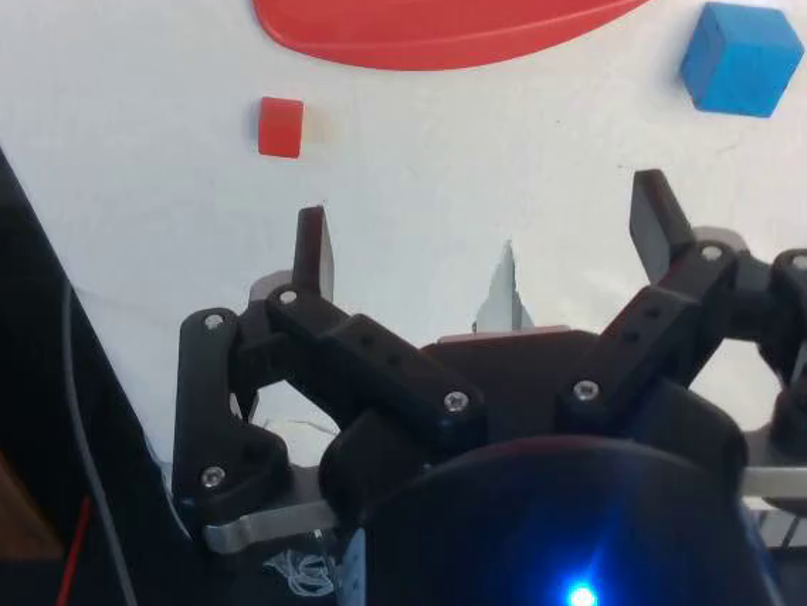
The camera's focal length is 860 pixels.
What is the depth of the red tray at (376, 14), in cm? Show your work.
Real size ≈ 22.1 cm
Edges: (258, 15), (617, 15)
Apparent size = 617 − 258 = 359 px
Depth = focal length × real size / apparent size = 860 × 22.1 / 359 = 52.9 cm
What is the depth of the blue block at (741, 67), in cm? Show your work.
Real size ≈ 6.4 cm
Edges: (736, 112), (748, 8)
Apparent size = √((748 − 736)² + (112 − 8)²) = 105 px
Depth = focal length × real size / apparent size = 860 × 6.4 / 105 = 52.4 cm
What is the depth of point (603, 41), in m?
0.566
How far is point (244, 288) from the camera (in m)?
0.741
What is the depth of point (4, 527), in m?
1.098
